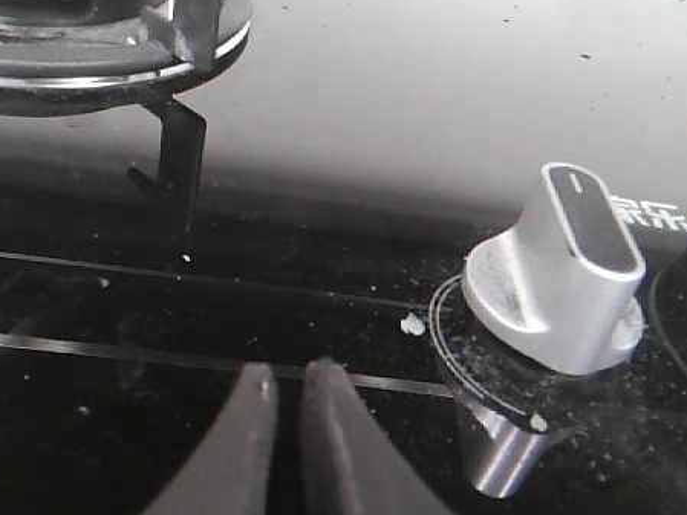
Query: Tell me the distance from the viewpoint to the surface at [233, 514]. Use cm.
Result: 7.4
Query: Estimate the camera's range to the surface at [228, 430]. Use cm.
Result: 9.1
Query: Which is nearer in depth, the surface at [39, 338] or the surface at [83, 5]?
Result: surface at [39, 338]
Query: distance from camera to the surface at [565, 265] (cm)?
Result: 16.7
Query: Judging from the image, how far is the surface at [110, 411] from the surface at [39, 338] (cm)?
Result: 2.7
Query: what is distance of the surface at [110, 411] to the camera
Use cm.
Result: 15.8
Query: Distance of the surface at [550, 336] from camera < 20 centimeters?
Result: yep
